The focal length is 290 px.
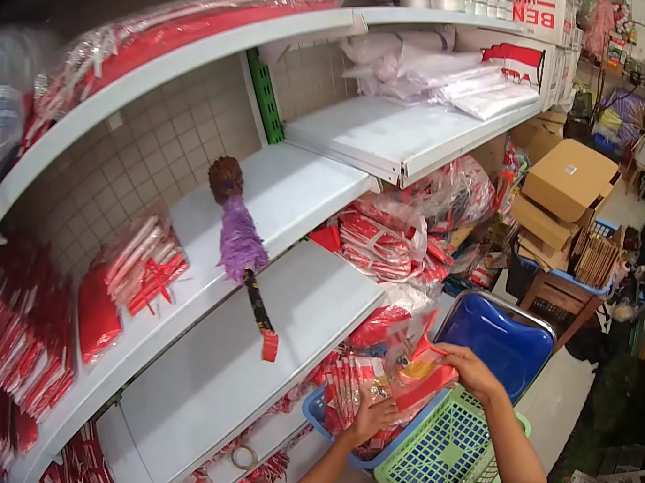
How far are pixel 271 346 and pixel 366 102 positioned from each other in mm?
771

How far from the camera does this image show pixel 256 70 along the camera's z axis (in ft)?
1.986

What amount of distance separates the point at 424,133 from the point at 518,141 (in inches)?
39.31

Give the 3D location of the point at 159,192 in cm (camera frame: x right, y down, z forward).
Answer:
(-40.1, -11.8, 61.5)

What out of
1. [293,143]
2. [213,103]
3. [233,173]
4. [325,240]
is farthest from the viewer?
[325,240]

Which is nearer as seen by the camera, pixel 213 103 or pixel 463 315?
pixel 213 103

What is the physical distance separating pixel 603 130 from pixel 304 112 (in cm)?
338.5

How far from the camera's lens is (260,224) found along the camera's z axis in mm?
483

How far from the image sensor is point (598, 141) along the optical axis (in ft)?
6.268

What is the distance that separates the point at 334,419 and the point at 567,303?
0.940 meters

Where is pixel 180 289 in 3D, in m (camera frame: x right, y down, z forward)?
(-0.226, 0.071, 0.412)

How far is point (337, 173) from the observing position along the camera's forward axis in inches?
21.48

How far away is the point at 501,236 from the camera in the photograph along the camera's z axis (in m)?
1.331

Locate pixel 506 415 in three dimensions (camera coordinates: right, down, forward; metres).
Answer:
(0.279, 0.282, 0.328)

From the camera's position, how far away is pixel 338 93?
0.816 m

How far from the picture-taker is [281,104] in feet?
2.411

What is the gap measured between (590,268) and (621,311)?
3.589 feet

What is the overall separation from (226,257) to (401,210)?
66.0 centimetres

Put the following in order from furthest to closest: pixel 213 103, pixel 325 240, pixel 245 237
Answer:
pixel 325 240 → pixel 213 103 → pixel 245 237

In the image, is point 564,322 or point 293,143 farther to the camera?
point 564,322

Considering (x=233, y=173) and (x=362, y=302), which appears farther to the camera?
(x=362, y=302)

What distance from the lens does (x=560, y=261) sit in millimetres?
740

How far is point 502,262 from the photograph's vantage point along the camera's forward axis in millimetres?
1293
